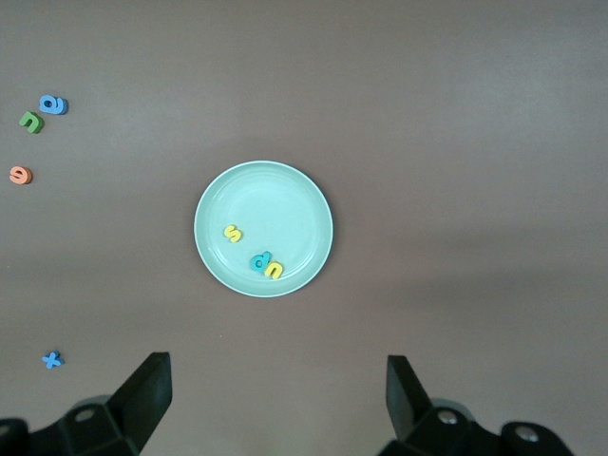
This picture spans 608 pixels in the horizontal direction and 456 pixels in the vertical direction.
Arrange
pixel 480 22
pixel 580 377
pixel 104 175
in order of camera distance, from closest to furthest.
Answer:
pixel 480 22
pixel 104 175
pixel 580 377

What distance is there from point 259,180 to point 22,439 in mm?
450

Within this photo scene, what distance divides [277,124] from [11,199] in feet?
1.368

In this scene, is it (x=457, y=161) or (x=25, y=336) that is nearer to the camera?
(x=457, y=161)

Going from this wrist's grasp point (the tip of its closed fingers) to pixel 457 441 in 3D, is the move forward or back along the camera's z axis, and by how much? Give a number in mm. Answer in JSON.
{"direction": "back", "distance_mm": 69}

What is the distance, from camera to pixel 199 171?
1.760ft

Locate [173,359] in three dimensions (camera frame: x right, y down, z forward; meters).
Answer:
(-0.216, 0.211, 0.593)

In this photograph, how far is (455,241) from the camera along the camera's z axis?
54.8 centimetres

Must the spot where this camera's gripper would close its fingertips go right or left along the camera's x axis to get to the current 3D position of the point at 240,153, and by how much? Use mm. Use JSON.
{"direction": "left", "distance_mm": 84}

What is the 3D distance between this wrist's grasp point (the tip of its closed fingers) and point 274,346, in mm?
442

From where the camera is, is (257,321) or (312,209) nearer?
(312,209)

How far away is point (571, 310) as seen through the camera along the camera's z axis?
56.4cm

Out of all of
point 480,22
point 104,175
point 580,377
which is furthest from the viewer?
point 580,377

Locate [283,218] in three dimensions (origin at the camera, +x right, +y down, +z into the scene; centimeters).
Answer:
(-3.4, -1.7, 54.2)

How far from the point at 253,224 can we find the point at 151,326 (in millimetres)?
236

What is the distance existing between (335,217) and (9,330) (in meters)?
0.554

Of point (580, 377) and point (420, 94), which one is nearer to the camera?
point (420, 94)

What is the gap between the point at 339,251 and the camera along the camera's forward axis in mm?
554

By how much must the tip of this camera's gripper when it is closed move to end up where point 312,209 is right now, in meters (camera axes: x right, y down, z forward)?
(0.019, -0.089, 0.368)

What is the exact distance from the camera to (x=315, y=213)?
1.743ft

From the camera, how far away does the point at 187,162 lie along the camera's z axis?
53.4 centimetres

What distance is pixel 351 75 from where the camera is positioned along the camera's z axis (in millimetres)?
508

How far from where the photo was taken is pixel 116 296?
1.886ft

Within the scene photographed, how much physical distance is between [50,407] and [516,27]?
0.924m

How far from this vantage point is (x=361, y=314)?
1.876 ft

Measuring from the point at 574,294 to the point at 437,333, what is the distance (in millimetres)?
216

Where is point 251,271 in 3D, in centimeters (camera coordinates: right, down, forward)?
(-8.3, 6.3, 55.5)
